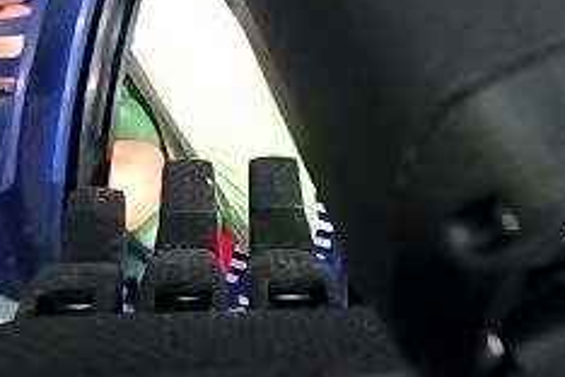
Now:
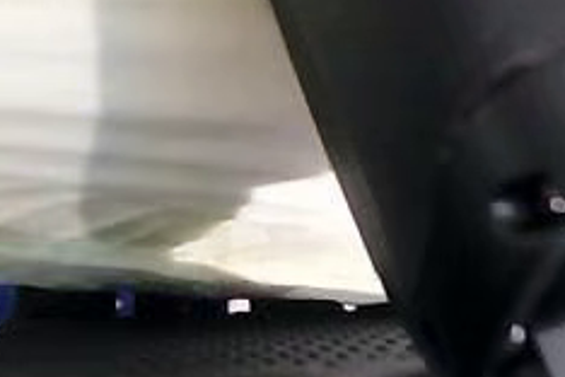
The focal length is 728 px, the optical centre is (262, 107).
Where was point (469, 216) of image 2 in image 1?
on the gripper
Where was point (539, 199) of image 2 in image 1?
on the gripper
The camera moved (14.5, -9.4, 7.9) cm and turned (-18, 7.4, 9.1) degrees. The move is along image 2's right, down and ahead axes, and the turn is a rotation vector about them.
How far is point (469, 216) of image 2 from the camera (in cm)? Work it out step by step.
In image 1: it moves with the camera, so can't triangulate
Estimated depth ≈ 5.4 cm
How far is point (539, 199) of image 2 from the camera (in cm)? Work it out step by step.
In image 1: it moves with the camera, so can't triangulate
Estimated depth ≈ 5.2 cm
